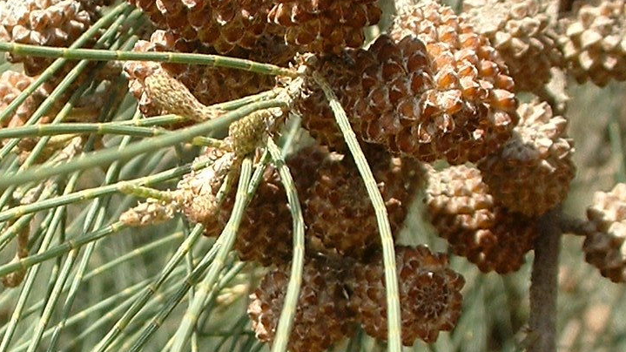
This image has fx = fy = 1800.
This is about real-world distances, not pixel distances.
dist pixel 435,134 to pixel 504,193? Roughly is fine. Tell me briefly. About 0.03 metres.
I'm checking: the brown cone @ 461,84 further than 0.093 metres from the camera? yes
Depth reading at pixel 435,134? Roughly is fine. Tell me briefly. It's about 0.17 metres away.
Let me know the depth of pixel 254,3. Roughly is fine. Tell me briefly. I'd say 0.18 metres.
